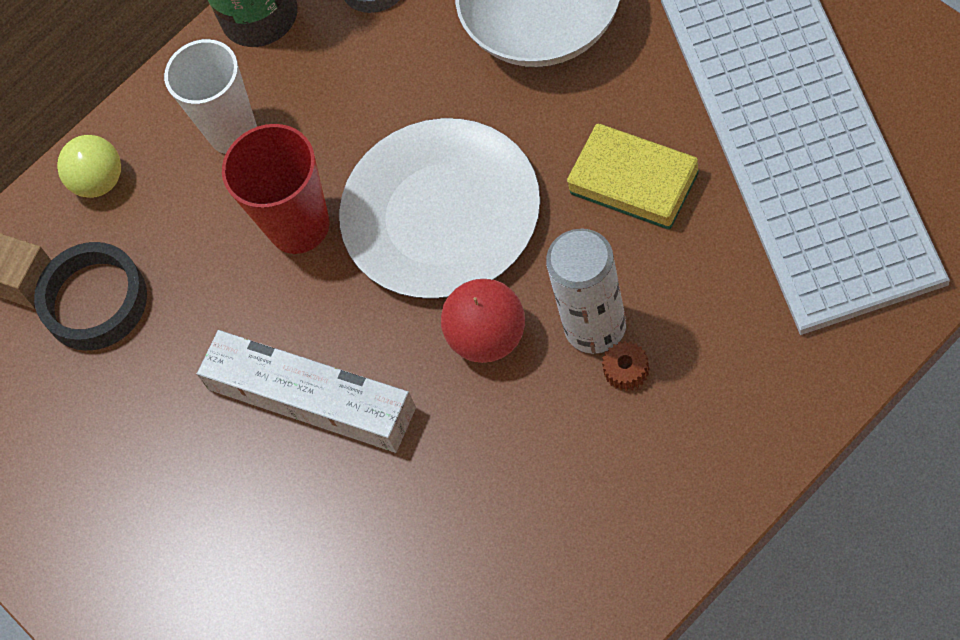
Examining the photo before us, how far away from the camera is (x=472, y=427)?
62.90 inches

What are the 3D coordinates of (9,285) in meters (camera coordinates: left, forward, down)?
(0.414, 1.674, -0.030)

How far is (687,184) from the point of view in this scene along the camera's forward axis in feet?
5.39

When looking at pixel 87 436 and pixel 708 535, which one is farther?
pixel 87 436

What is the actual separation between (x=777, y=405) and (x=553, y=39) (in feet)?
1.35

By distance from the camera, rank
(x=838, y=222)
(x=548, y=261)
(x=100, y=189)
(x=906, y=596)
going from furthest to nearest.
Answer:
(x=906, y=596) > (x=100, y=189) > (x=838, y=222) > (x=548, y=261)

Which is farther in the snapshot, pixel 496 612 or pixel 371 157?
pixel 371 157

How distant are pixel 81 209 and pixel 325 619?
0.47 metres

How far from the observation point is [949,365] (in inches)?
95.63

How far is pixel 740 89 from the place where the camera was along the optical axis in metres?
1.68

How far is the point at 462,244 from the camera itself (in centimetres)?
166.8

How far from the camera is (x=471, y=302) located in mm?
1574

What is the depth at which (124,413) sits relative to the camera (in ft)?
5.42

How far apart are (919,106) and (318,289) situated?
0.55 m

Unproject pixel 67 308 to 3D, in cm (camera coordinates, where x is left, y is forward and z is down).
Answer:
(36.9, 170.6, -1.0)

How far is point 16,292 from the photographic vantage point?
168.5cm

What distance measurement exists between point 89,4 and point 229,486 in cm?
82.9
